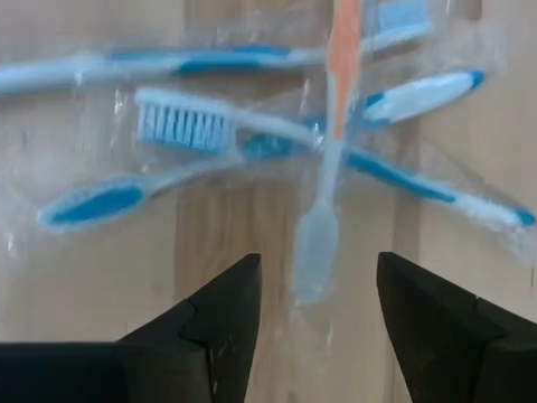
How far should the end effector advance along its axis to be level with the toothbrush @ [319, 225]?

3.5 centimeters

